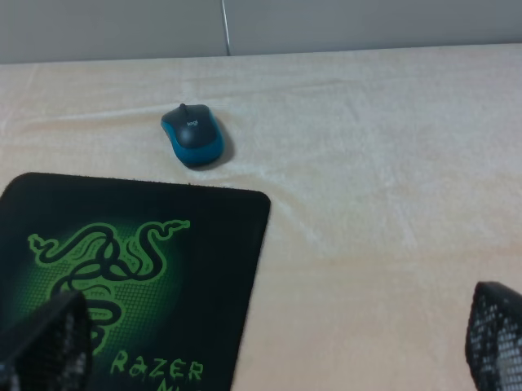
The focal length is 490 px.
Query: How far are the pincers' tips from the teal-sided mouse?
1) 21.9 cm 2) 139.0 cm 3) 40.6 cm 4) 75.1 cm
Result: 3) 40.6 cm
